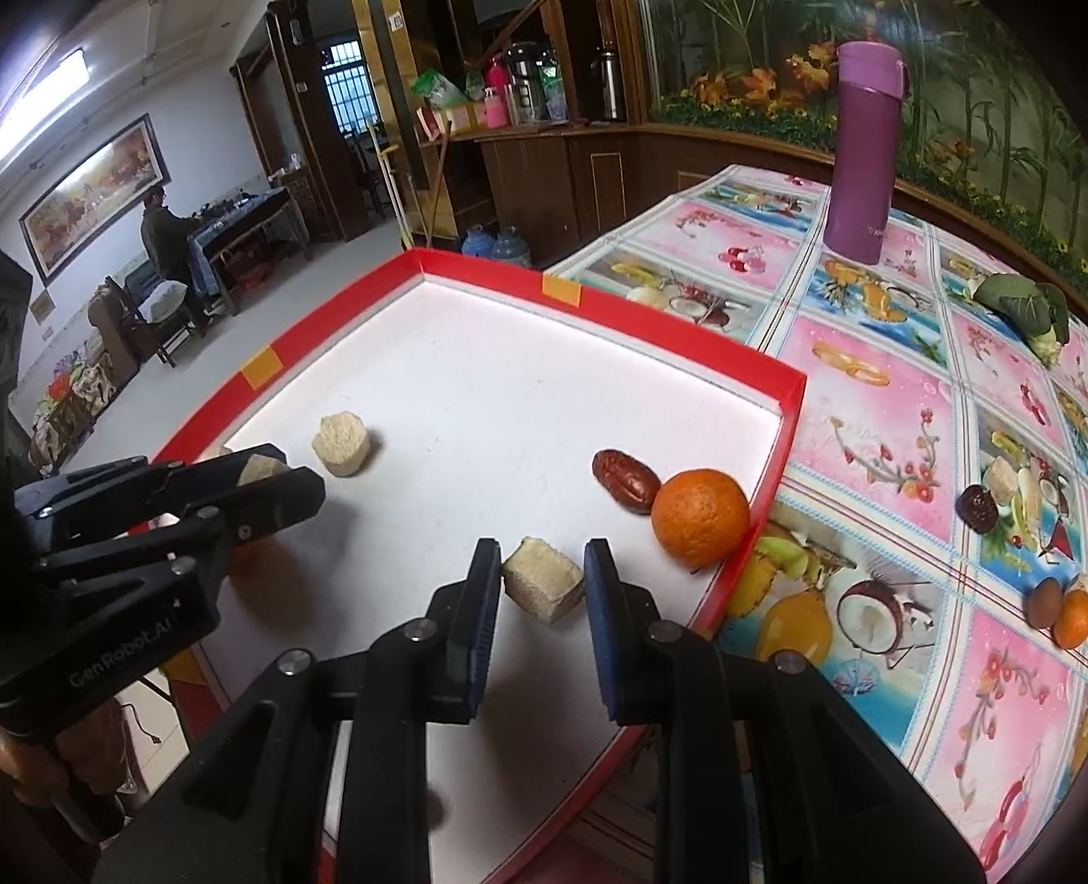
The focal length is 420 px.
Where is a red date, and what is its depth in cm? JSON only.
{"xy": [626, 480], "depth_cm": 14.8}
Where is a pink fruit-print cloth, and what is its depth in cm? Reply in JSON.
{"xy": [878, 409], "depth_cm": 17.1}
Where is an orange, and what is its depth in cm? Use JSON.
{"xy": [701, 517], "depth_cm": 11.9}
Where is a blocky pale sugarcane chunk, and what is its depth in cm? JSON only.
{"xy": [542, 579], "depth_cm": 11.7}
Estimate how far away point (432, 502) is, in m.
0.16
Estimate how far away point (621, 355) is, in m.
0.21
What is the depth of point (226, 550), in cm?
9.0
